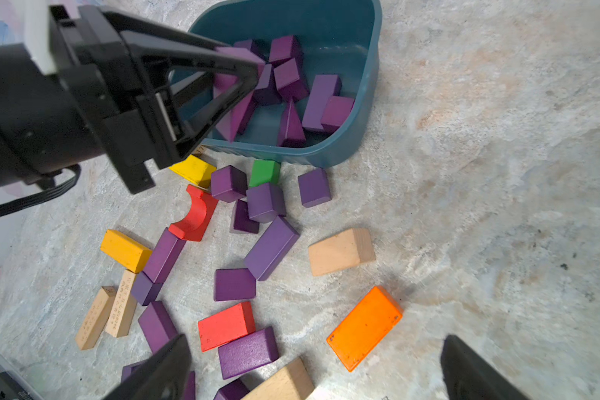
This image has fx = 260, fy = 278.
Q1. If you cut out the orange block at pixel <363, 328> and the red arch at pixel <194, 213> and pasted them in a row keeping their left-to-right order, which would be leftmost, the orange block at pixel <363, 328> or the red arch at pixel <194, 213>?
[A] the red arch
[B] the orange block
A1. [A]

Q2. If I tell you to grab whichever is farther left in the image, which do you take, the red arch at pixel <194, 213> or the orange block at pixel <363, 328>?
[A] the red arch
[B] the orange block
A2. [A]

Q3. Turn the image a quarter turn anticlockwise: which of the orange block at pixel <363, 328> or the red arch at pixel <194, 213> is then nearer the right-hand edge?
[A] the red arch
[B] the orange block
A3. [B]

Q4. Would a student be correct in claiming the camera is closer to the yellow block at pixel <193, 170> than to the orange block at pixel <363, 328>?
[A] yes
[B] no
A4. [B]

